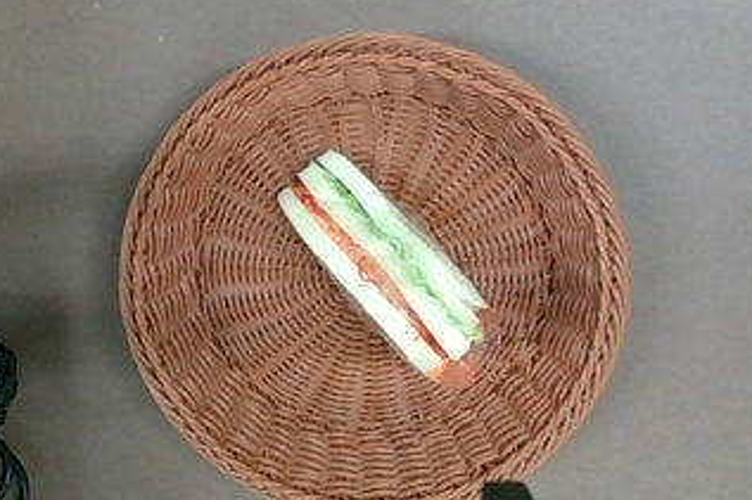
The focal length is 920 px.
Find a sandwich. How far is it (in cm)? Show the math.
Pixel: (390, 266)
Edge pixels: (356, 304), (430, 238)
Span in pixels = √((430 - 356)² + (304 - 238)²) = 99 px
True span ≈ 5.3 cm
Distance = focal length × true span / span in pixels = 920 × 5.3 / 99 = 49.3 cm
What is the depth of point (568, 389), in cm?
54.0
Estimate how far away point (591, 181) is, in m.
0.509
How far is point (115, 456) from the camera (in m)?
0.621
